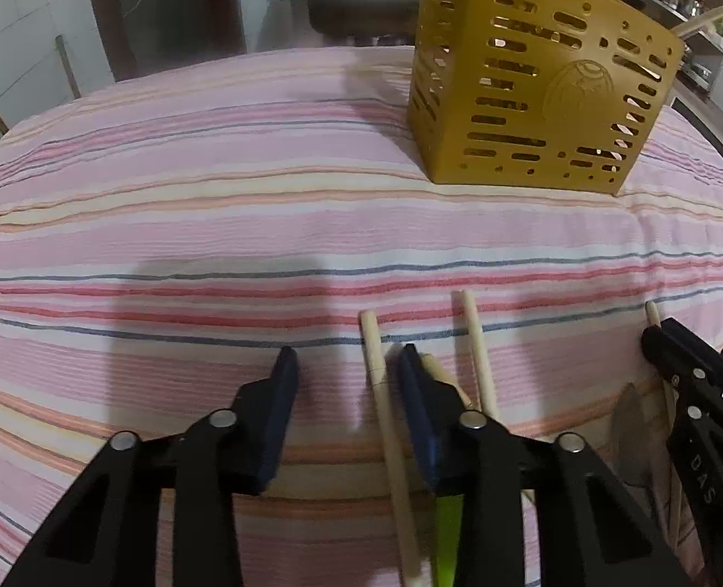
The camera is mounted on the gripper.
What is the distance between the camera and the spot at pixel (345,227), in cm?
15.5 centimetres.
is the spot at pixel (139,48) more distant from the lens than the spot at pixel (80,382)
Yes.
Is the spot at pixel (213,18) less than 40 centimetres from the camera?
No.
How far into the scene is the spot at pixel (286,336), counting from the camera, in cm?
12.7 centimetres.
